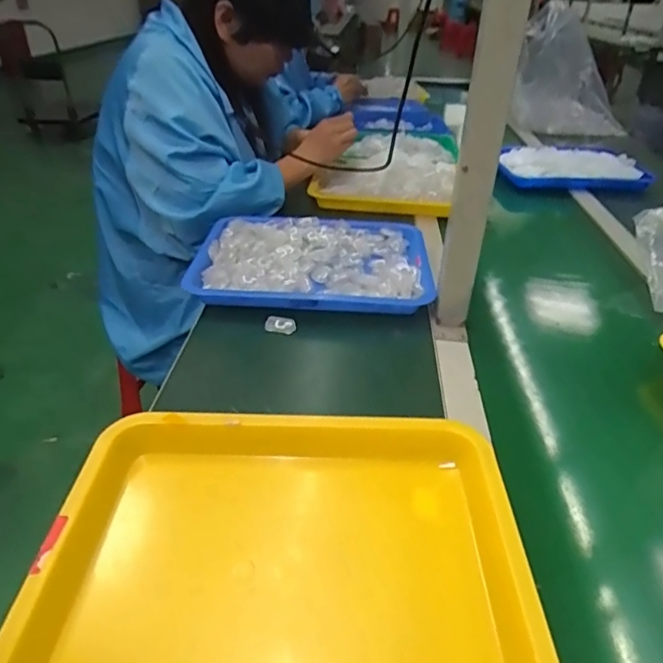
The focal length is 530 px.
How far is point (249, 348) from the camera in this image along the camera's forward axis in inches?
26.33

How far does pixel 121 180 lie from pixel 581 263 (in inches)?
39.08

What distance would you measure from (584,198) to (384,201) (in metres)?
0.478

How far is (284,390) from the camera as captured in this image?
2.277 ft

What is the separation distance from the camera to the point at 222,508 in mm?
490

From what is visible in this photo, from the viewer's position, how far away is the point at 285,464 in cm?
47.2

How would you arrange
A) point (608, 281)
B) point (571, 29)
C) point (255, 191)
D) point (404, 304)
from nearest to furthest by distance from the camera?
1. point (404, 304)
2. point (255, 191)
3. point (608, 281)
4. point (571, 29)

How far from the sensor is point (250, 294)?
26.83 inches

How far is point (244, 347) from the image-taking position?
0.668 meters

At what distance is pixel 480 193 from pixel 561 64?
1128 millimetres

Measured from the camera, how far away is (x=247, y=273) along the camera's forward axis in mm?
744

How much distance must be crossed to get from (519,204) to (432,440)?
0.841 m

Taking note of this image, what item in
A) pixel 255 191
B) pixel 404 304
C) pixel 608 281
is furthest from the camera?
pixel 608 281

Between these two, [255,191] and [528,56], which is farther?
[528,56]

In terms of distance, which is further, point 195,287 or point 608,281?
point 608,281

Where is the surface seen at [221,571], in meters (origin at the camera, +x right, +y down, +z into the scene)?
(-0.104, 0.226, 0.500)

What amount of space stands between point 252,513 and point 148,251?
71.2cm

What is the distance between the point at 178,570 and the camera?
1.650ft

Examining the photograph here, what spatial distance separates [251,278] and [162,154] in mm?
338

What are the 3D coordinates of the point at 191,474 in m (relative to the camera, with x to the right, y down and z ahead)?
(-0.126, 0.129, 0.477)

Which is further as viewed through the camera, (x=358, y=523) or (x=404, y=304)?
(x=404, y=304)

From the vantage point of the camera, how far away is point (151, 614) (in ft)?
1.641

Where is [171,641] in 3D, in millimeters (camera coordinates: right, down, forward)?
(-149, 289, 494)
